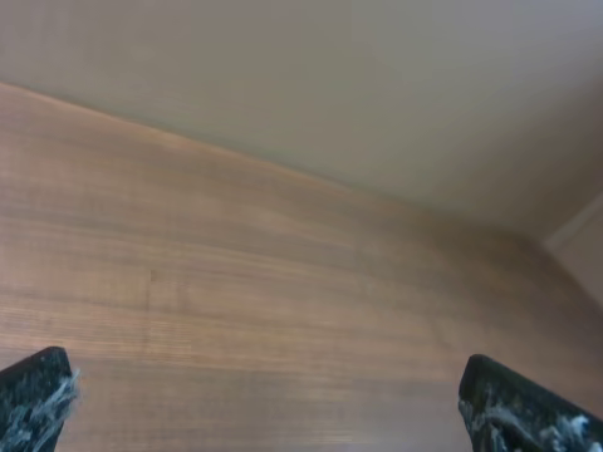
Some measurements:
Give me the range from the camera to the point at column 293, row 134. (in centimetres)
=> 67.1
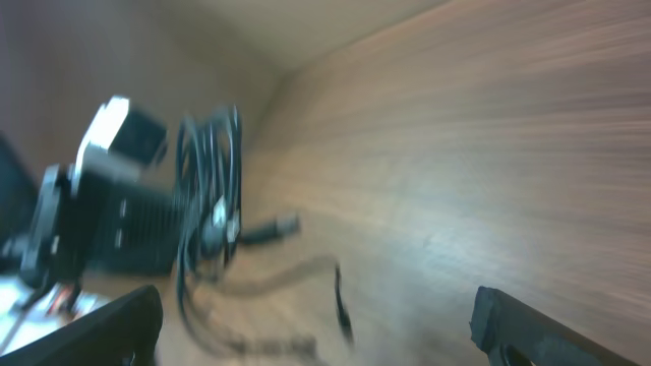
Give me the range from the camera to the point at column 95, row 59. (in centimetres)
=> 76.7
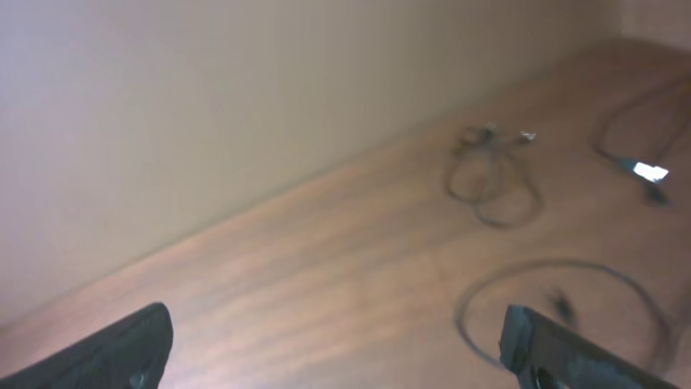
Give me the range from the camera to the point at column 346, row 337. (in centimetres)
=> 41.9
